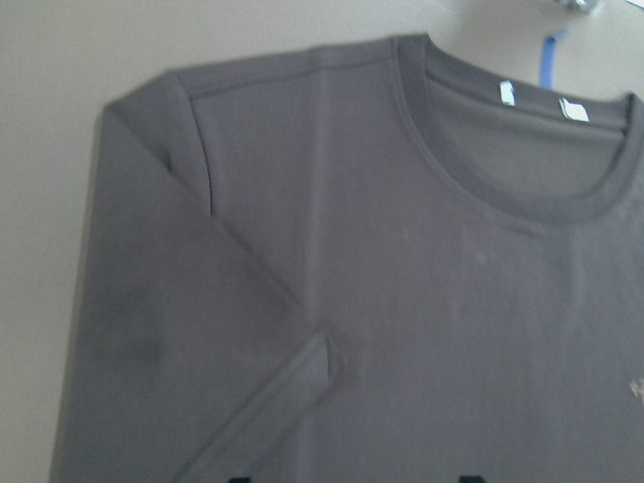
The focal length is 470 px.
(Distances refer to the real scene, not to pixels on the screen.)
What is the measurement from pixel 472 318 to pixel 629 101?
0.714 feet

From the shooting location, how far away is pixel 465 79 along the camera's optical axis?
11.91 inches

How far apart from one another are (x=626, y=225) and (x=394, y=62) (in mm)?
195

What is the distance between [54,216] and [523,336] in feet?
0.86

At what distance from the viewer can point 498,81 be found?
1.019 ft

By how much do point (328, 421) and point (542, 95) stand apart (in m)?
0.26

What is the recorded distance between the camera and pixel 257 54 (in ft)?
0.86

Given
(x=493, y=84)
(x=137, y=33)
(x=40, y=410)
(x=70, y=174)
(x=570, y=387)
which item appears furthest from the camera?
(x=493, y=84)

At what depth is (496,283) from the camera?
0.28 m

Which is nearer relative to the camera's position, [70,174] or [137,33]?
[70,174]

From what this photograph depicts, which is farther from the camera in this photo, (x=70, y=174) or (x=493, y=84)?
(x=493, y=84)

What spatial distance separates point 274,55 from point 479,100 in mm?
135

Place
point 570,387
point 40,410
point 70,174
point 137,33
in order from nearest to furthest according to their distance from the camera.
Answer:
point 40,410 < point 70,174 < point 137,33 < point 570,387

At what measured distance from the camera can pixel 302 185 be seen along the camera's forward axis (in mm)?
256

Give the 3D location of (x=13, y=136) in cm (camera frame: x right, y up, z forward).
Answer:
(-14.4, 5.0, 21.8)

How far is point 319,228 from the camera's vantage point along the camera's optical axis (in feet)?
0.83

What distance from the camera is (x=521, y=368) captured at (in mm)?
275

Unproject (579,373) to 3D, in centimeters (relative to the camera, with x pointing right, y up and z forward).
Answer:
(15.7, -8.0, 28.7)

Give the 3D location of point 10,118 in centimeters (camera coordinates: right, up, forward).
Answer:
(-14.6, 5.9, 21.9)

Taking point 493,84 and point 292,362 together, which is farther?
point 493,84

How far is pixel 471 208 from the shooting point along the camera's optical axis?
28.6 cm

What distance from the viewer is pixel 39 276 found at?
0.21 m

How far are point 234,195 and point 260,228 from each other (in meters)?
0.02
